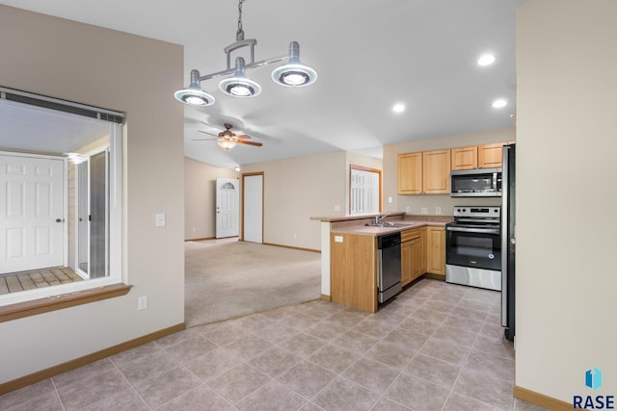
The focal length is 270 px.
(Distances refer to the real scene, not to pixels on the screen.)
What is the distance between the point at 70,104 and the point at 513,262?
3.79 m

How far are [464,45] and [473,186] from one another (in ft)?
7.42

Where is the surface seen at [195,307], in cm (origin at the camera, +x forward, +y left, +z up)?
(323, 134, -121)

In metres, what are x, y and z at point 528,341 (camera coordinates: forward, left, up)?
(1.70, -1.37, -0.85)

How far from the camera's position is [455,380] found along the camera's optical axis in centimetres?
191

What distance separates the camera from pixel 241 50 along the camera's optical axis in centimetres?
267

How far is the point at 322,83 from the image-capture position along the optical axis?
141 inches

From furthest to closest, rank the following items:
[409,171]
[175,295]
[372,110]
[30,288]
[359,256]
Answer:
[409,171] > [372,110] > [359,256] > [175,295] > [30,288]

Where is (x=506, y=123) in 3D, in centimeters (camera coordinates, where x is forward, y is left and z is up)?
(414, -300, 124)

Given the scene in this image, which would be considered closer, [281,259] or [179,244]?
[179,244]

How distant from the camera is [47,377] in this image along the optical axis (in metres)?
1.94

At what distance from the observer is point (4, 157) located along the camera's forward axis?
7.00ft

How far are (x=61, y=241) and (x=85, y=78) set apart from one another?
153 centimetres

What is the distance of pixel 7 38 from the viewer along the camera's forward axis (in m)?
1.82

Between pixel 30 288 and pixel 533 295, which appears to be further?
pixel 30 288

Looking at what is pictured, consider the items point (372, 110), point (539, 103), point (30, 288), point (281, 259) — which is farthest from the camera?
point (281, 259)

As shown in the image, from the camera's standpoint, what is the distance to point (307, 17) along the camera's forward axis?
2270 millimetres

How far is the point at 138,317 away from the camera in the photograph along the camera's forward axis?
239cm

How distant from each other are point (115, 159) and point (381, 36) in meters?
2.66

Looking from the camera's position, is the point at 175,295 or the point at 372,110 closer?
the point at 175,295

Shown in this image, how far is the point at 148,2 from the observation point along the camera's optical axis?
200 centimetres

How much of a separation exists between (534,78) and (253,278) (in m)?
4.09

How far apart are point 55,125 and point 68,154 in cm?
38
